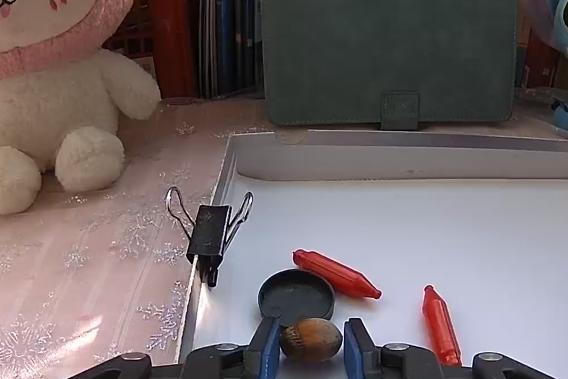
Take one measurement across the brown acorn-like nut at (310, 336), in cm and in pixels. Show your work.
Physical size ≈ 1.8 cm
Edge pixels: (310, 317), (310, 363)
Apparent size = 363 - 317 = 46 px
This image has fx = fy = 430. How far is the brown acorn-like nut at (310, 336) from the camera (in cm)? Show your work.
Distance = focal length × physical size / apparent size = 430 × 1.8 / 46 = 16.8 cm
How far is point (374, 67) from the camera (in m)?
0.314
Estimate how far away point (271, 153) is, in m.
0.259
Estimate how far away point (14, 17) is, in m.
0.185
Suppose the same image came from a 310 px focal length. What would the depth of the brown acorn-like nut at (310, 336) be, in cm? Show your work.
Distance = focal length × physical size / apparent size = 310 × 1.8 / 46 = 12.1 cm
